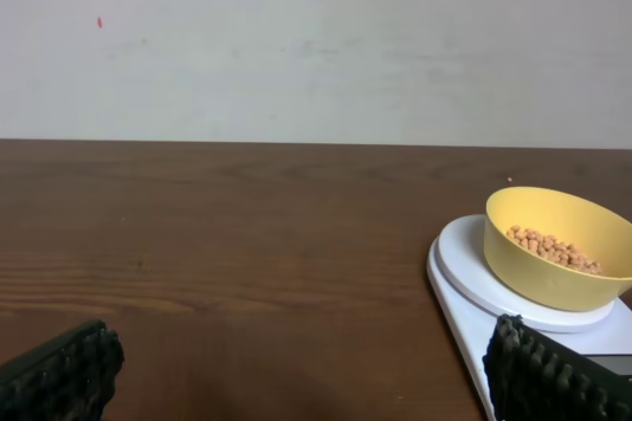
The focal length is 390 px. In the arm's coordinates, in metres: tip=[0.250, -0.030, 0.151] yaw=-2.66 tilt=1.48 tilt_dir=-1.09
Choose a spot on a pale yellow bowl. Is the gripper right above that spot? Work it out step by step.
Pale yellow bowl: pixel (545, 209)
Going straight down, the gripper lands: below the picture
Gap right in the picture ~ 0.221 m
Gap up in the picture ~ 0.233 m
Picture right, in the arm's axes = (cos(yaw), sin(yaw)) = (cos(-2.66), sin(-2.66)) = (-0.886, -0.463)
Picture up, in the arm's axes = (-sin(yaw), cos(yaw)) = (0.463, -0.886)
Move = gap right * picture right + gap up * picture up = 0.221 * (-0.886, -0.463) + 0.233 * (0.463, -0.886) = (-0.088, -0.309) m
New position = tip + move = (0.250, -0.030) + (-0.088, -0.309) = (0.162, -0.339) m
Distance to move = sqrt((-0.088)**2 + (-0.309)**2) = 0.321 m
Lined up (within 0.02 m)? 0.321 >= 0.02, so no
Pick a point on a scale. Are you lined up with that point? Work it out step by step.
Scale: pixel (605, 332)
Going straight down, the gripper lands: below the picture
Gap right in the picture ~ 0.232 m
Gap up in the picture ~ 0.134 m
Picture right, in the arm's axes = (cos(yaw), sin(yaw)) = (cos(-2.66), sin(-2.66)) = (-0.886, -0.463)
Picture up, in the arm's axes = (-sin(yaw), cos(yaw)) = (0.463, -0.886)
Move = gap right * picture right + gap up * picture up = 0.232 * (-0.886, -0.463) + 0.134 * (0.463, -0.886) = (-0.144, -0.226) m
New position = tip + move = (0.250, -0.030) + (-0.144, -0.226) = (0.106, -0.256) m
Distance to move = sqrt((-0.144)**2 + (-0.226)**2) = 0.268 m
Lined up (within 0.02 m)? 0.268 >= 0.02, so no
